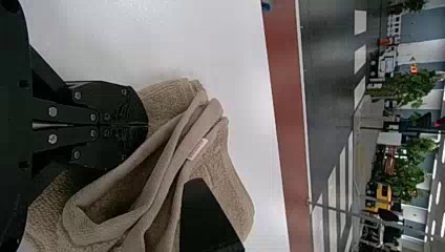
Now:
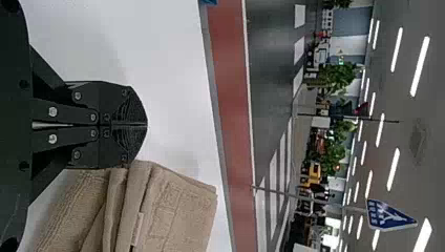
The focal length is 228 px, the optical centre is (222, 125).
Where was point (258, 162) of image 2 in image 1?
[315, 177]
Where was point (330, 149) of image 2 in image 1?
[402, 170]
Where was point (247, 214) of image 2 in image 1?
[302, 233]
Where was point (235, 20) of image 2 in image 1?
[289, 28]
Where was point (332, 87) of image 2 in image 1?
[403, 98]
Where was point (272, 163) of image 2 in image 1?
[330, 180]
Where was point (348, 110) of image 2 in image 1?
[427, 123]
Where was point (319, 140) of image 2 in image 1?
[388, 159]
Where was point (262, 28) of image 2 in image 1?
[318, 37]
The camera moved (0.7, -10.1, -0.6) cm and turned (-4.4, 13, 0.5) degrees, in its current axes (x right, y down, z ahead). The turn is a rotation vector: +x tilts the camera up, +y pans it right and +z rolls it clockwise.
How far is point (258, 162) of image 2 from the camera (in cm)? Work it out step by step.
Same point in image 1: (315, 177)
Lens distortion: small
Corrected for the turn = (315, 177) rotated by (4.4, -13, -0.5) degrees = (258, 156)
Disparity in y = 156 - 162 = -6 px, too small to triangulate
Depth by eye: about 380.9 cm
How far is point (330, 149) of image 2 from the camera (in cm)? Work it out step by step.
Same point in image 1: (402, 170)
Lens distortion: small
Corrected for the turn = (402, 170) rotated by (4.4, -13, -0.5) degrees = (329, 146)
Disparity in y = 146 - 149 = -3 px, too small to triangulate
Depth by eye: about 1054.5 cm
